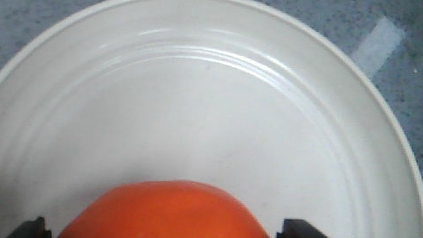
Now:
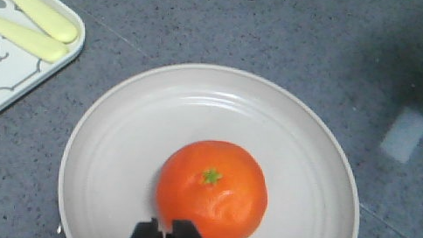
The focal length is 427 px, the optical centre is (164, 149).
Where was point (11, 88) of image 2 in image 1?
out of view
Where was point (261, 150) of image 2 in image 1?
[282, 136]
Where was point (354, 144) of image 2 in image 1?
[412, 128]
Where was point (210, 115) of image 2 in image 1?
[208, 75]
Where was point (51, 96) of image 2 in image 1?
out of view
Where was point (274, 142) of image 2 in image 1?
[303, 123]
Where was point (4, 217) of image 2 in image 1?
out of view
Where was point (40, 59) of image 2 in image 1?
out of view
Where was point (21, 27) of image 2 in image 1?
out of view
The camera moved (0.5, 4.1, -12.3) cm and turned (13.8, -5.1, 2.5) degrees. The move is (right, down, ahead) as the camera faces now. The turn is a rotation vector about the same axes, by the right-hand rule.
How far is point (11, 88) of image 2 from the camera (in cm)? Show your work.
Same point in image 1: out of view, so can't triangulate
Depth by eye ≈ 33.3 cm
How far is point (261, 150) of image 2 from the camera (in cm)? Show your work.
Same point in image 1: (282, 136)
Lens distortion: small
Without the rotation = (282, 136) rotated by (-13.8, 5.1, -2.5) degrees = (329, 235)
Disparity in y = 235 - 150 = 85 px
Pixels from centre = 235 - 149 = 86 px
Depth = (focal length × move down - pixels from centre × move ahead) / disparity = (427 × 4.1 - 86 × (-12.3)) / 85 = (1750.7 - (-1057.8)) / 85 = 2808.5 / 85 = 33.0 cm
